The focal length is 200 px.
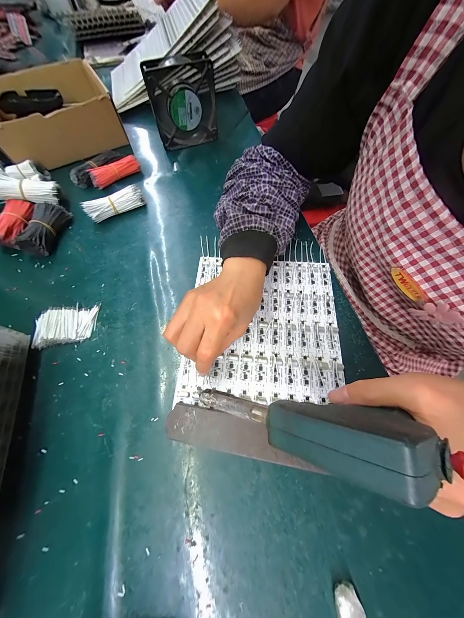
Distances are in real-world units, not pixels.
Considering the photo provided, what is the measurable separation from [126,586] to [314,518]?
173mm

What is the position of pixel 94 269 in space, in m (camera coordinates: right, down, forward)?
(-0.217, -0.063, 0.321)

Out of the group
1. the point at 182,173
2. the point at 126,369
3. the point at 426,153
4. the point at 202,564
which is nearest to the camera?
the point at 426,153

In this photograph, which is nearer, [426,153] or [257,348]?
[426,153]

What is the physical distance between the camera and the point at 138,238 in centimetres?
34.3

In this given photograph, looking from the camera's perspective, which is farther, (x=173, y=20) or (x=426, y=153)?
(x=173, y=20)

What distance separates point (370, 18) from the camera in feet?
0.509

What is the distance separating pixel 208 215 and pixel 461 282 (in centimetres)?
33.4

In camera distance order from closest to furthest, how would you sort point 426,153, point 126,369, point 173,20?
1. point 426,153
2. point 126,369
3. point 173,20

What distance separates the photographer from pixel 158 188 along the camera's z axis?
389 mm

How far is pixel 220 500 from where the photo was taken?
7.79 inches

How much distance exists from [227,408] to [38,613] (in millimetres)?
227

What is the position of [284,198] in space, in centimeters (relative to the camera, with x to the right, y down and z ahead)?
(7.3, -15.4, 28.2)

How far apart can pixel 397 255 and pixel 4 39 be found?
5.186ft

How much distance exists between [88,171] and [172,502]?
0.521m

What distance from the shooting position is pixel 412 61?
0.154 m

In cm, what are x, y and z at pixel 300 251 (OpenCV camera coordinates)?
(10.8, -9.1, 32.1)

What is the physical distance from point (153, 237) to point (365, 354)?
354mm

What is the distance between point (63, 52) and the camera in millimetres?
897

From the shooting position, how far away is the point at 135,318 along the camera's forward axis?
283 mm

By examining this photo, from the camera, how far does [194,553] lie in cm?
18.2

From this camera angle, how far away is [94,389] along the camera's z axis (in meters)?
0.243

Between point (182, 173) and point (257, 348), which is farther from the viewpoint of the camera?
point (182, 173)
